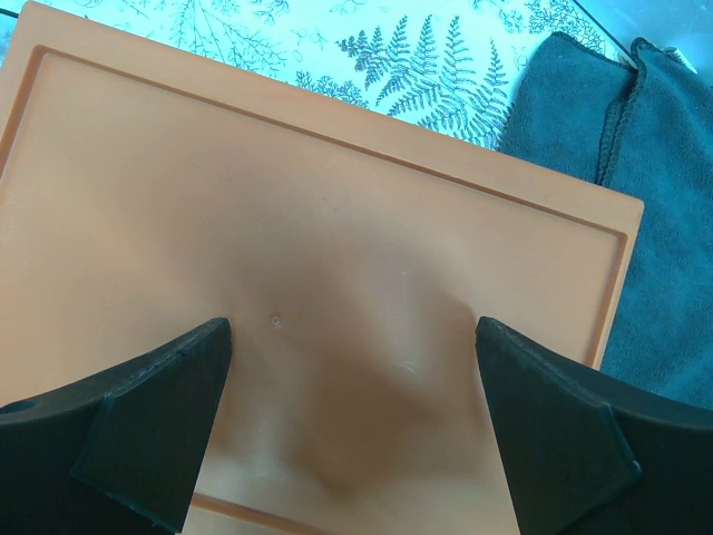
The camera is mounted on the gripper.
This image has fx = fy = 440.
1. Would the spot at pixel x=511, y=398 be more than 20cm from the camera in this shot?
no
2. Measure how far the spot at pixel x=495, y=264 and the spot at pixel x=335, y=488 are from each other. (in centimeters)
Around 9.6cm.
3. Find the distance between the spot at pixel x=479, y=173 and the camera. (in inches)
It's 6.1in away.
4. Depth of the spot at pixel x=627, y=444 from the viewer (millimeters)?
About 66mm.
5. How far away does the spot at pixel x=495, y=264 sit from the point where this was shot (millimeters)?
About 156mm.
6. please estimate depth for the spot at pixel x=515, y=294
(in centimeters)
It's about 15.6cm away.
